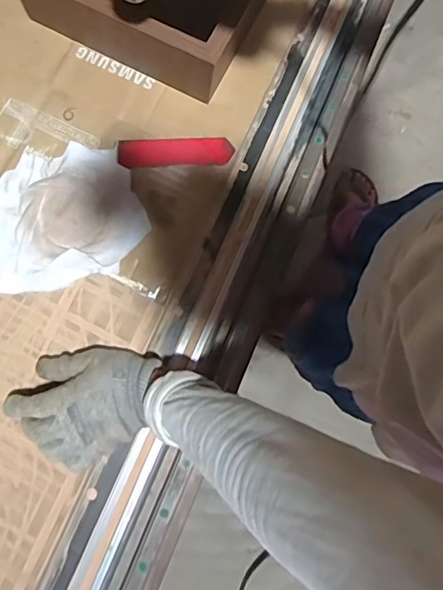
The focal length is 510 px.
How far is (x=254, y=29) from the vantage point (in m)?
0.645

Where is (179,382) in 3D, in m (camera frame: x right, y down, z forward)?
(-0.045, 0.077, 0.555)

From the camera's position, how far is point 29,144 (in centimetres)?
61.4

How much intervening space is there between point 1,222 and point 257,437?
0.387 meters

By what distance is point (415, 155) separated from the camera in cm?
140.0

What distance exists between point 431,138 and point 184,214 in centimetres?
102.0

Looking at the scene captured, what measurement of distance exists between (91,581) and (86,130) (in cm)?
50.0

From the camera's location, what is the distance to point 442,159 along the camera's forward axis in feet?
4.616

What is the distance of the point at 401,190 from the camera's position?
1408 millimetres

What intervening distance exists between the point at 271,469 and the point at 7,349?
1.171 feet

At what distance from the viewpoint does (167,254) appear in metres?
0.641

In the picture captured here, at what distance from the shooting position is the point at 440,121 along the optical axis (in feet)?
4.524

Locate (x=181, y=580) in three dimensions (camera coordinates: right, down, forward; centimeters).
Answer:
(-10.0, 56.5, 130.3)

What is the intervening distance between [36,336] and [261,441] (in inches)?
12.38

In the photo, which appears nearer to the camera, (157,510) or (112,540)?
(112,540)

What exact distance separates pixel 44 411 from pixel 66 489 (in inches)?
3.93

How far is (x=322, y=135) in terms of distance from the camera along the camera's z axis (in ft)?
2.482

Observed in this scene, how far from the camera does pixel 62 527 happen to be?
62.0 centimetres

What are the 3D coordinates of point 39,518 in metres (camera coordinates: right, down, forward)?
(-0.199, 0.222, 0.617)

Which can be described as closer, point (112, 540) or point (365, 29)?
point (112, 540)
